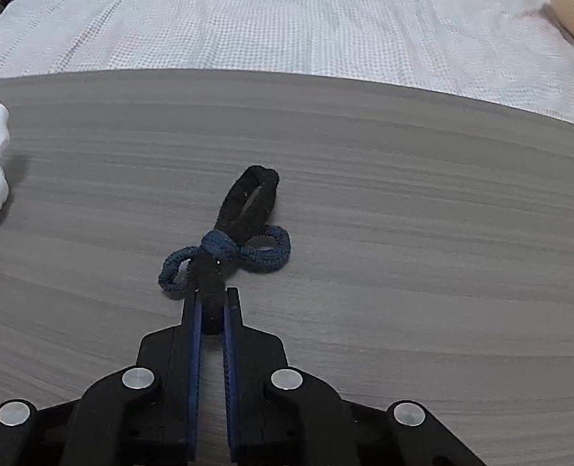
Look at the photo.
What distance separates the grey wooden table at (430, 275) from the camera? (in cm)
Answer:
14.8 centimetres
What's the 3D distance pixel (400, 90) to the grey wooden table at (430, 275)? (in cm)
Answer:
11.5 centimetres
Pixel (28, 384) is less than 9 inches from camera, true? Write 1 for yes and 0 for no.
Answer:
1
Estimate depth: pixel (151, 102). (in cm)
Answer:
20.2 centimetres
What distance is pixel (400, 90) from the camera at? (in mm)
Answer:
210 millimetres
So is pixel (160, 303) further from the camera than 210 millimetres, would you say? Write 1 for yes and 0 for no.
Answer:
0
